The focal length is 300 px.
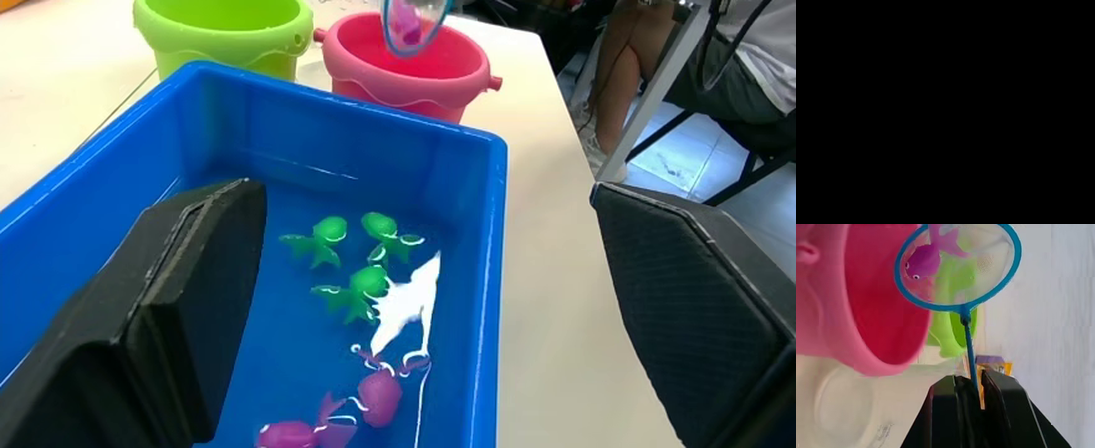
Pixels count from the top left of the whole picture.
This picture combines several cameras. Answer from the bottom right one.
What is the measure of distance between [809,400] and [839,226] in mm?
147

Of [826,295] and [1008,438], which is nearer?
[1008,438]

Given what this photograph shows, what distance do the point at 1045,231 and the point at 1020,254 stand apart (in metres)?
0.616

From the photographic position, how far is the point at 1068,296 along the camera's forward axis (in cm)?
72.8

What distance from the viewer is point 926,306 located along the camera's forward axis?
0.167 meters

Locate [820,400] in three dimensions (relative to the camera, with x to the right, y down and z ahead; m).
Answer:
(-0.105, 0.054, 0.251)

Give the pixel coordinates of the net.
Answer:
(958, 258)

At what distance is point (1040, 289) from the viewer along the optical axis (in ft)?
2.451

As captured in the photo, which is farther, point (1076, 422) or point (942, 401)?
point (1076, 422)

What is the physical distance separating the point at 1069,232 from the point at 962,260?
24.83 inches

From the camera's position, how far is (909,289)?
172mm

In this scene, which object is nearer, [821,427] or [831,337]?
[831,337]

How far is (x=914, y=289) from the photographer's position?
0.173 meters

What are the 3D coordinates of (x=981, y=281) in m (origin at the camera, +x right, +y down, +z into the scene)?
(0.020, -0.031, 0.173)

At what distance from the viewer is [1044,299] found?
74.6cm

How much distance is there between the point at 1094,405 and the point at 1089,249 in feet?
1.231

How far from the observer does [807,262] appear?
15.7 cm

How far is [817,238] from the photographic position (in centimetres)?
15.8

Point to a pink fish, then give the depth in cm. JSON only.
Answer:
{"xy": [925, 255], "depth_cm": 18.1}
